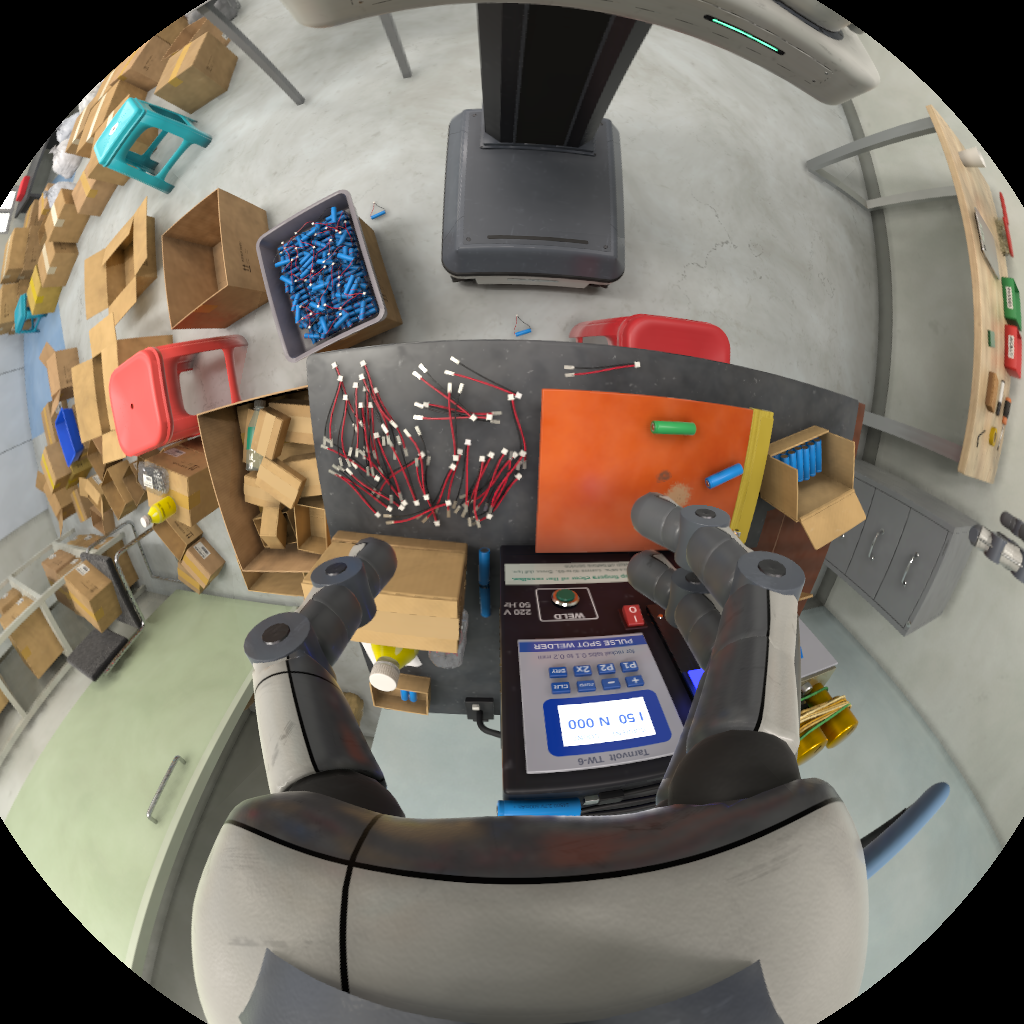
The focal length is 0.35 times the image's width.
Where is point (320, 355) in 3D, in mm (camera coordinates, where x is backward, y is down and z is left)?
(-347, -181, 221)

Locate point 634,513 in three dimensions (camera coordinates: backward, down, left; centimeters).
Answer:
(-11.8, 0.1, -4.2)

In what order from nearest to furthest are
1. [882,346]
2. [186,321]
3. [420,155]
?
[186,321], [420,155], [882,346]

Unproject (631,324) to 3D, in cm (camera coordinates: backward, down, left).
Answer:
(-60.5, -36.4, -23.2)

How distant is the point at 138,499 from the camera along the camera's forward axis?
108.5 centimetres

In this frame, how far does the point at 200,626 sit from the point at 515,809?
1795 millimetres

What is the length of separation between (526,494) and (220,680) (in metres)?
1.393

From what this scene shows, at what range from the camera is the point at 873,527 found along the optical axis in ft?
2.786

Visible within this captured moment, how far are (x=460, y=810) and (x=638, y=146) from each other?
7.078 feet

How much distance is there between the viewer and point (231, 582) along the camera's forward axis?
1.360 metres

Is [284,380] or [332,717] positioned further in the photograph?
[284,380]

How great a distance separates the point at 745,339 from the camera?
3.309ft

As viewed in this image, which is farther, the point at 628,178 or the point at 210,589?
the point at 210,589

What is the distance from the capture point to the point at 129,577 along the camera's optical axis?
1275mm

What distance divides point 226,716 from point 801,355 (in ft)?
8.270

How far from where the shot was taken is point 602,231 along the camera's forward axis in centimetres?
67.5

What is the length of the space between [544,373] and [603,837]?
0.392 meters

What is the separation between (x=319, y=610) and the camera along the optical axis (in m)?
0.085

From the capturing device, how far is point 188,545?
3.772 feet

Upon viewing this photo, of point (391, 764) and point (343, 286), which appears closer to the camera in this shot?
point (343, 286)

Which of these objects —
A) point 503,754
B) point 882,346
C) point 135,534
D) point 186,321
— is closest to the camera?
point 503,754

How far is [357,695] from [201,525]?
1197mm

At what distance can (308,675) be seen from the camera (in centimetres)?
6.2
